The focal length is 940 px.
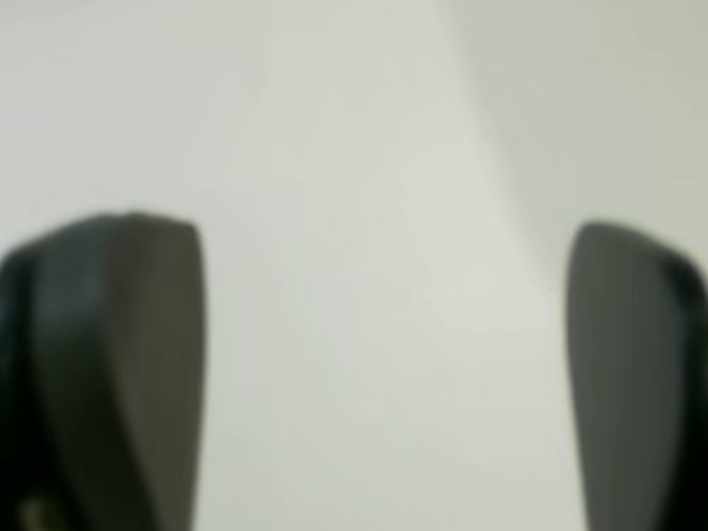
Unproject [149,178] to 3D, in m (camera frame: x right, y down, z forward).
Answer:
(-0.050, -0.021, 0.236)

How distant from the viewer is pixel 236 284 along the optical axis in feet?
0.736

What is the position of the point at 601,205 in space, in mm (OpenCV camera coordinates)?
(67, -16, 253)

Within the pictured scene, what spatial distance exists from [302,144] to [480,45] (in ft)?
0.211

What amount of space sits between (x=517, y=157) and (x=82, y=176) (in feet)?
0.371

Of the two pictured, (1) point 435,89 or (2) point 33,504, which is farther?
(1) point 435,89

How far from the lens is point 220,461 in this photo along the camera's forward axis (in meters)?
0.202

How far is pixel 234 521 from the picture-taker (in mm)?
196

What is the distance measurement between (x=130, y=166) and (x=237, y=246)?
0.113 feet

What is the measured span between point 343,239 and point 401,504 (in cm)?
6.9

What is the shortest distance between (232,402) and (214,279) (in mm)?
31

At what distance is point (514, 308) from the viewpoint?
0.763 ft

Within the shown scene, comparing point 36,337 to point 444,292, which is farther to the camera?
point 444,292

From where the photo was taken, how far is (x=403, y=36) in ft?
0.896

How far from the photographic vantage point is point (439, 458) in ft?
0.690

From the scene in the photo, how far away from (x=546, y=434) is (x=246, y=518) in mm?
73

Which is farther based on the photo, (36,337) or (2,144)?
(2,144)

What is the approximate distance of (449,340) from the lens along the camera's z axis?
0.225 m

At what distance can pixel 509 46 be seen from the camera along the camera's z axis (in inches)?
10.90

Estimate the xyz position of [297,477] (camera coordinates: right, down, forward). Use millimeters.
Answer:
(-12, 47, 203)

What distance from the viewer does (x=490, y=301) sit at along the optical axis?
0.233 meters
